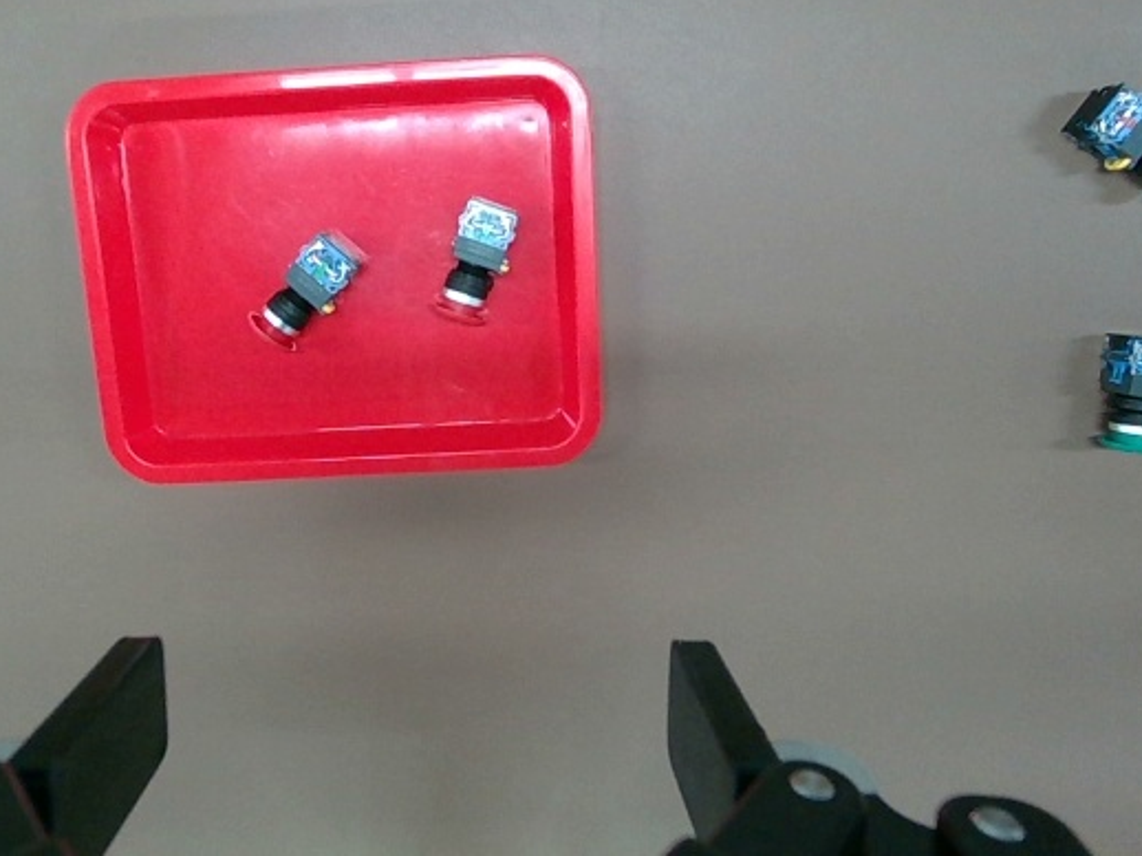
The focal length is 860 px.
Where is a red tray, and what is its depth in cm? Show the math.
Position in the image: (206, 177)
Endpoints: (86, 283), (593, 257)
Apparent size = √((593 - 86)² + (283 - 257)²) = 508 px
Physical size ≈ 32.8 cm
Distance = focal length × physical size / apparent size = 860 × 32.8 / 508 = 55.5 cm
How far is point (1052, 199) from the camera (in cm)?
56.0
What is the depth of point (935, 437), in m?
0.589
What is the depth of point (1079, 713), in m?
0.624
